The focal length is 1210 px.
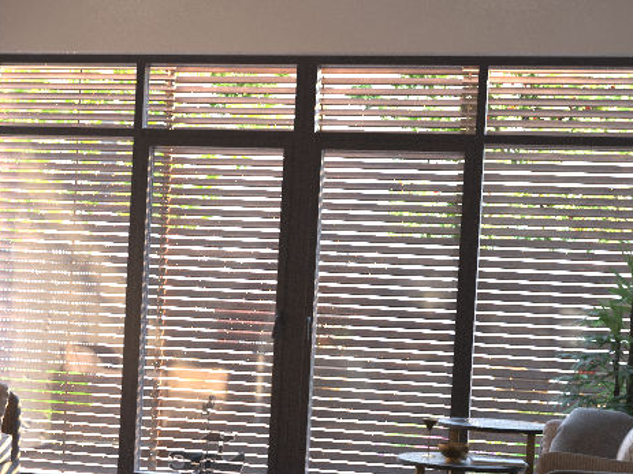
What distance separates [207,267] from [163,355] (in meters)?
0.67

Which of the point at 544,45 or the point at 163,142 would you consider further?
the point at 163,142

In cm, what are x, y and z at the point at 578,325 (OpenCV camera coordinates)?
(166, 56, 764)

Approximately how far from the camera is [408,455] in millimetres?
6786

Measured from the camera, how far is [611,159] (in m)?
7.70

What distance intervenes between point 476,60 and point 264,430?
276 centimetres

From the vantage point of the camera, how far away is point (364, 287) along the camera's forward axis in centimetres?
793

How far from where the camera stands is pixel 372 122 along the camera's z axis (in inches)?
315

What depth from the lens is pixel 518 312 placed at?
304 inches

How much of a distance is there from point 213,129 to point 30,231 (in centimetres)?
147

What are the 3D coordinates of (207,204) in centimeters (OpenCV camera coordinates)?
(-74, -22, 818)

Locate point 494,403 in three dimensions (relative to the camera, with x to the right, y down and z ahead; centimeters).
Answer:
(114, 107, 770)

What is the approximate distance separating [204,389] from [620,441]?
318 centimetres

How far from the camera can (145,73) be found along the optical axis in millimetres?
8279

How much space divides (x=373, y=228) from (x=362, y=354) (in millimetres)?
824

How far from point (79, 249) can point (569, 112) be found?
11.1 ft

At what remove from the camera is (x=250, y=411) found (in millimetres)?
8006

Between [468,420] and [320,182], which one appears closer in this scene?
[468,420]

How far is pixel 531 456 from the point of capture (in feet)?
22.3

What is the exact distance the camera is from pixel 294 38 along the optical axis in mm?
7977
